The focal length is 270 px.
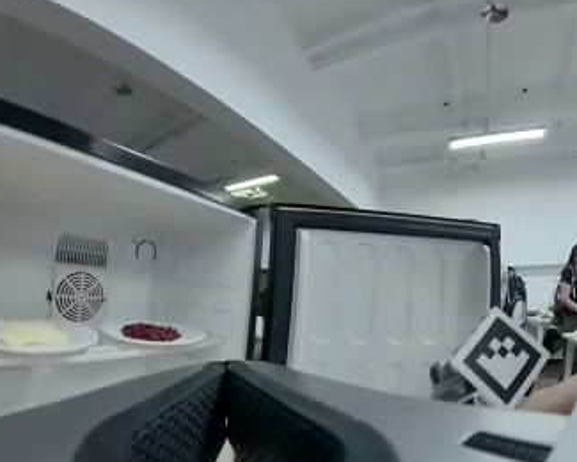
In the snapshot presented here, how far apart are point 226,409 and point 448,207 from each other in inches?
196.53

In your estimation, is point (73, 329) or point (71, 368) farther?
point (71, 368)

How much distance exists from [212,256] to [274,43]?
2.40 meters

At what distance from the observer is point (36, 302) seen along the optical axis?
0.27 meters

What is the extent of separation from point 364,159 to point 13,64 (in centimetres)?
468.8

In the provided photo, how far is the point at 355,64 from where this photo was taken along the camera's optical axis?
9.187 ft

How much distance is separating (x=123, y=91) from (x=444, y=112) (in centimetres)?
413.6

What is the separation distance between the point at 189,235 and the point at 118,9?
130.5 cm

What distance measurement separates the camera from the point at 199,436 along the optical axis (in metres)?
0.08

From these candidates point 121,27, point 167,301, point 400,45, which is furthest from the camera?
point 400,45

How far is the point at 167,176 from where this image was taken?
0.27 metres

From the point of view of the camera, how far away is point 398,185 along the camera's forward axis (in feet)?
15.37

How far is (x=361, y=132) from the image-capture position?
4081mm

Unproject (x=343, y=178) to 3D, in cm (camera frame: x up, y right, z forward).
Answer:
(66.4, 71.1, 344.7)

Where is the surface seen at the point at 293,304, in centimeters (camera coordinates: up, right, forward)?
(-10.6, 0.9, 38.1)

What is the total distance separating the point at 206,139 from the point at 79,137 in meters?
3.52

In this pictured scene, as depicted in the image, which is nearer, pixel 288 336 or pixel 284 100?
pixel 288 336

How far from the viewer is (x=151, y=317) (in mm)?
457

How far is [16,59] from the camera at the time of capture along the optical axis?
4.673 feet

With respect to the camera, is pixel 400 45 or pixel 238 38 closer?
pixel 238 38

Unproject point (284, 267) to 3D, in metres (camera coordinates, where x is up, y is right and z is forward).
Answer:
(-0.053, -0.004, 0.387)

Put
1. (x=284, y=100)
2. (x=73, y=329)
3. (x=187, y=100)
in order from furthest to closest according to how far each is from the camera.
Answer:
1. (x=284, y=100)
2. (x=187, y=100)
3. (x=73, y=329)

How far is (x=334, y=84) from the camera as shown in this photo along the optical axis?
308.8 cm
